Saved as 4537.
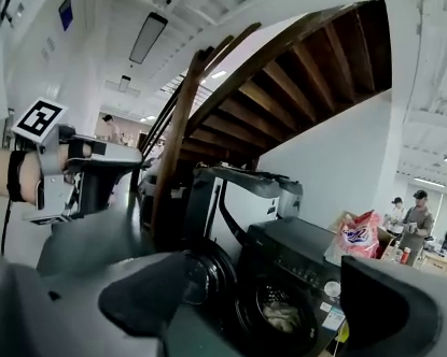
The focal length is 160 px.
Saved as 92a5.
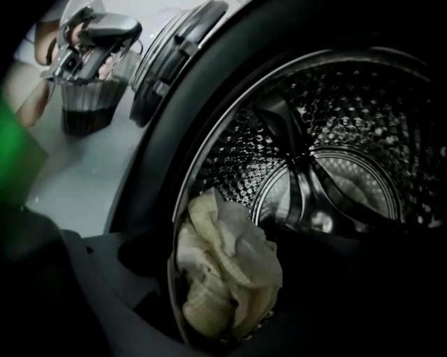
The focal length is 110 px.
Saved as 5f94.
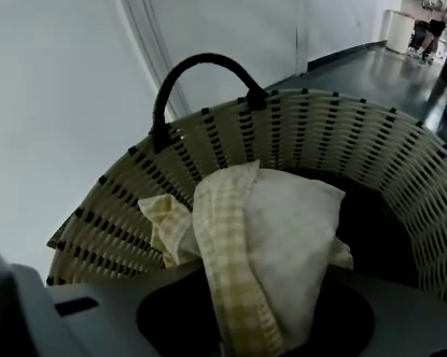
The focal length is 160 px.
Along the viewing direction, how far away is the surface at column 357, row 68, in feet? In this image, the depth of the surface at column 357, row 68 is roughly 3 feet.
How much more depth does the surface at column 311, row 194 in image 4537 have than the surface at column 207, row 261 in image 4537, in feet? Compared with the surface at column 207, row 261 in image 4537, the surface at column 311, row 194 in image 4537 is farther from the lens by 3 feet.
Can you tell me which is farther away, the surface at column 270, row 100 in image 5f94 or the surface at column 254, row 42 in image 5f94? Of the surface at column 270, row 100 in image 5f94 and the surface at column 254, row 42 in image 5f94, the one sitting further away is the surface at column 254, row 42 in image 5f94.
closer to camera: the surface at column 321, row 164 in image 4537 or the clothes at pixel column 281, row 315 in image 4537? Of the two, the surface at column 321, row 164 in image 4537 and the clothes at pixel column 281, row 315 in image 4537, the one nearest the camera is the clothes at pixel column 281, row 315 in image 4537.
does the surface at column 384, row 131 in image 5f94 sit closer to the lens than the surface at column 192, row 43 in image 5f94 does Yep.
